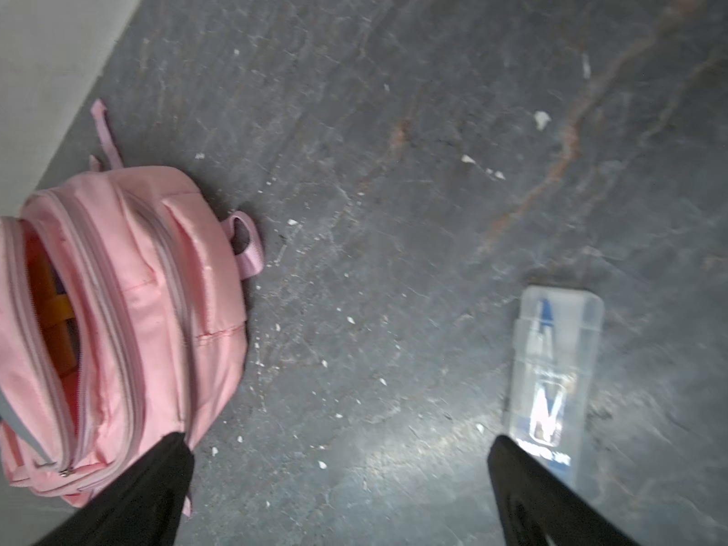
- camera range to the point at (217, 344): 29 centimeters
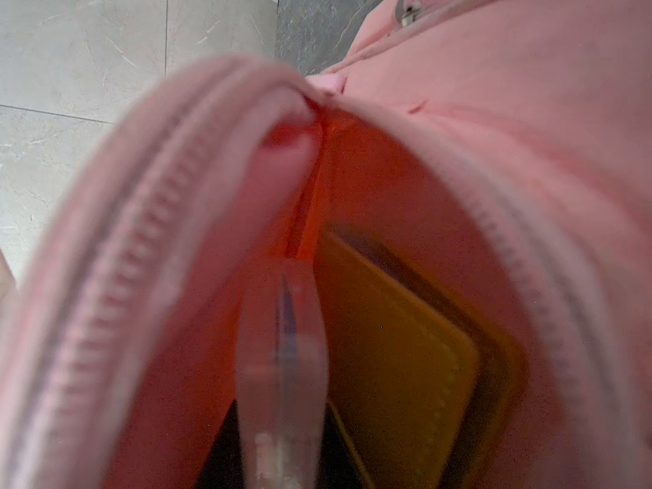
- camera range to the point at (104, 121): 47 centimeters
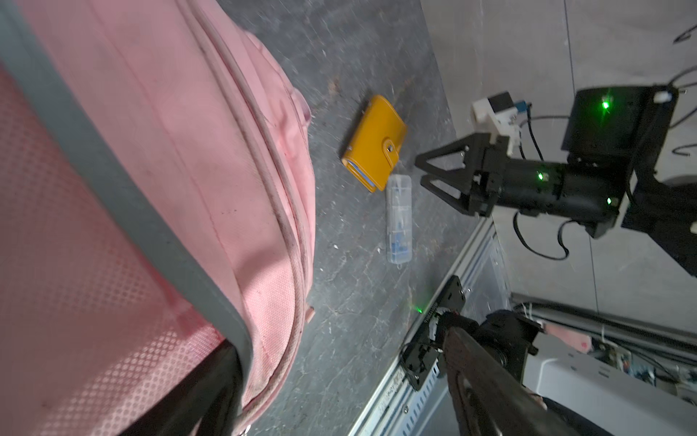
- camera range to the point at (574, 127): 25 centimeters
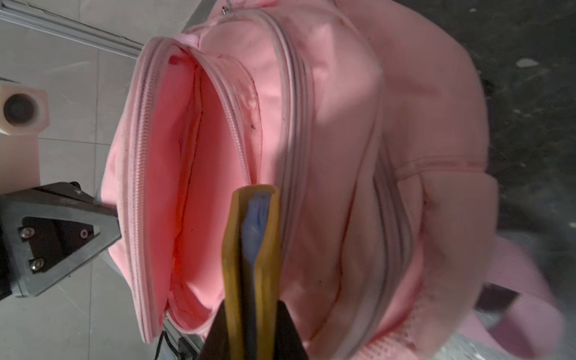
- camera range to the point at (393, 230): 12 centimeters
